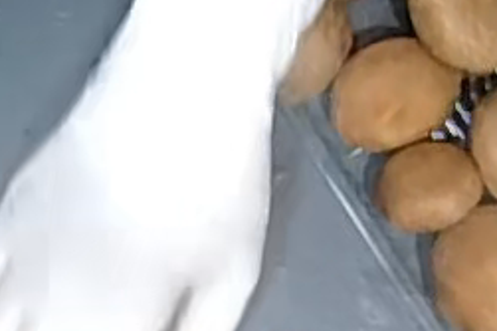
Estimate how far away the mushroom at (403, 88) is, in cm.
41.5
